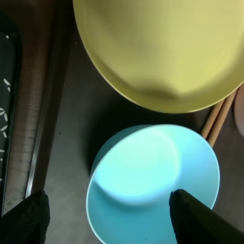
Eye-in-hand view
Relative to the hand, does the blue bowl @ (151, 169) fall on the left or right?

Right

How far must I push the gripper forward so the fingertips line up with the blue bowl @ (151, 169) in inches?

4.4 inches

